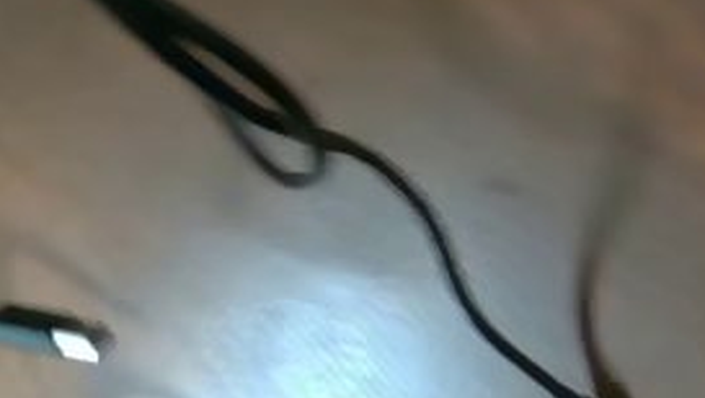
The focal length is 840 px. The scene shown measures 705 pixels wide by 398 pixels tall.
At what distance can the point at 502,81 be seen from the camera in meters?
0.296

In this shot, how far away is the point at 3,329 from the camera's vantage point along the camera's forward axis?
392mm

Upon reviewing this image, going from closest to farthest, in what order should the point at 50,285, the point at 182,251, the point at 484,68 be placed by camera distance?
the point at 484,68
the point at 182,251
the point at 50,285

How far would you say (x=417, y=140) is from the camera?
1.009ft

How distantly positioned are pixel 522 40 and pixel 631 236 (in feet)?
0.237

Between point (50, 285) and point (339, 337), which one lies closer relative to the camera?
point (339, 337)

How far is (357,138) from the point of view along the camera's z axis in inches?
12.48

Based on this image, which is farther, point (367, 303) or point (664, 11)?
point (367, 303)

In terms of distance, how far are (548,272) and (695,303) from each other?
0.043 m

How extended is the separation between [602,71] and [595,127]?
1.8 cm

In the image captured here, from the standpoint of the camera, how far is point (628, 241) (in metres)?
0.279

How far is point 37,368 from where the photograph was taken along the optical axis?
15.13 inches

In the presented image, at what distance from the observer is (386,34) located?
12.34 inches

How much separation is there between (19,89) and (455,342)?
0.241 metres

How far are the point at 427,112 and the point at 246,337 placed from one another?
0.369 ft

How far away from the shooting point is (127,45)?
365 millimetres

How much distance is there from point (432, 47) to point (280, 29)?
62 mm

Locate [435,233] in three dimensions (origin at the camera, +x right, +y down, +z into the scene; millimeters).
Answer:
(27, 13, 304)

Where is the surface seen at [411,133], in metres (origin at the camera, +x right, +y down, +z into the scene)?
(0.019, -0.023, 0.309)

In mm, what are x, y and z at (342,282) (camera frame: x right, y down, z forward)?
(-5, 32, 318)

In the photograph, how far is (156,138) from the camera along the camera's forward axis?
35.6 centimetres

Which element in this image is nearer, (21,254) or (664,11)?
(664,11)

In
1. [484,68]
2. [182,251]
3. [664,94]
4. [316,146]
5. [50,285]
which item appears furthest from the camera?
[50,285]
